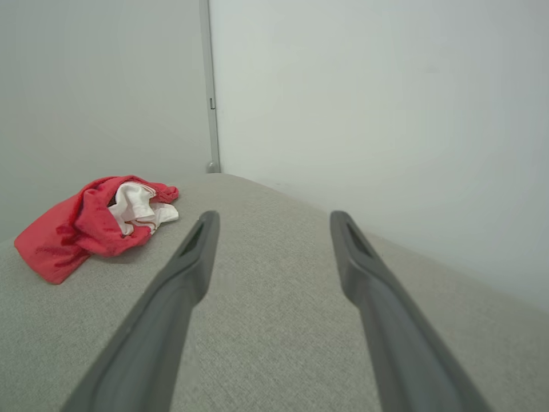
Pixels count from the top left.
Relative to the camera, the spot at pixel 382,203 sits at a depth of 62.3 centimetres.
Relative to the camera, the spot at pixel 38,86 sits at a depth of 60.5 centimetres.
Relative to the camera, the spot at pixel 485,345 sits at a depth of 27.6 centimetres.
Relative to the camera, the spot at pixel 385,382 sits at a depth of 6.3 centimetres.
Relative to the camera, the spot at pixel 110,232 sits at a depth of 35.1 centimetres.
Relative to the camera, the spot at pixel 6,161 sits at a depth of 61.4 centimetres.
